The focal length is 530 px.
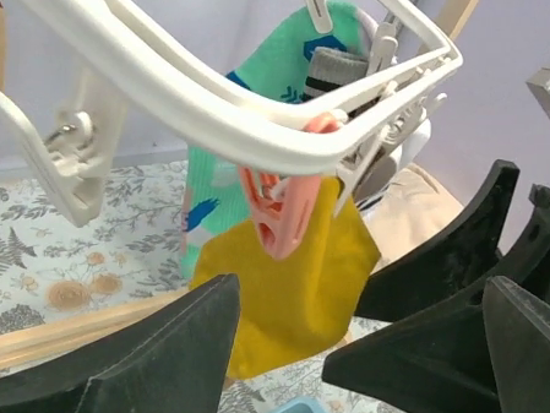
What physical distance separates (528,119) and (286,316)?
0.635 metres

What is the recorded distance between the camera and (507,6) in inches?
28.70

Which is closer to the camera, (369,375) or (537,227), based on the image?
(537,227)

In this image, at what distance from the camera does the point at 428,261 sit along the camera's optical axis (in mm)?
270

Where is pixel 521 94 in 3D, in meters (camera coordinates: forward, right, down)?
(0.733, 0.364, -0.167)

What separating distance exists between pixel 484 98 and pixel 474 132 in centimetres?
5.6

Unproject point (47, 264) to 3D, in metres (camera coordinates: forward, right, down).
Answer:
(0.628, -0.245, 0.064)

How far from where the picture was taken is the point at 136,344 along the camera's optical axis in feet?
0.320

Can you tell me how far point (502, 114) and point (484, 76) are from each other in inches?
2.64

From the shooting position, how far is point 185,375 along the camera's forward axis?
0.111 metres

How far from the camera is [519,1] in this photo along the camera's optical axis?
0.712 metres

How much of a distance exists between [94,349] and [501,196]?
21.8 centimetres

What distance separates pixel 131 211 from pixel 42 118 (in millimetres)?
149

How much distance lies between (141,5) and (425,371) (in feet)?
1.876

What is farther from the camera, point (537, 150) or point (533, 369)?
point (537, 150)

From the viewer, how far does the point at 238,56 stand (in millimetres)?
777

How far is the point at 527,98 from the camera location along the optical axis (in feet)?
2.385

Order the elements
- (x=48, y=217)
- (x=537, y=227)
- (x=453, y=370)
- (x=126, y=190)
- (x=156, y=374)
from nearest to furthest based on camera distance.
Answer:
(x=156, y=374), (x=537, y=227), (x=453, y=370), (x=48, y=217), (x=126, y=190)

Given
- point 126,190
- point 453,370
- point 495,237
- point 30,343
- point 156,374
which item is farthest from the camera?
point 126,190

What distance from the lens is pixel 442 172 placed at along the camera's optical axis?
0.866m

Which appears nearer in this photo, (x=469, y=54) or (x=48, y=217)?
(x=48, y=217)

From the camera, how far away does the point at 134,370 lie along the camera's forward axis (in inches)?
3.48

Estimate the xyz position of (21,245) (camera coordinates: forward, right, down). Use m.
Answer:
(0.635, -0.274, 0.044)
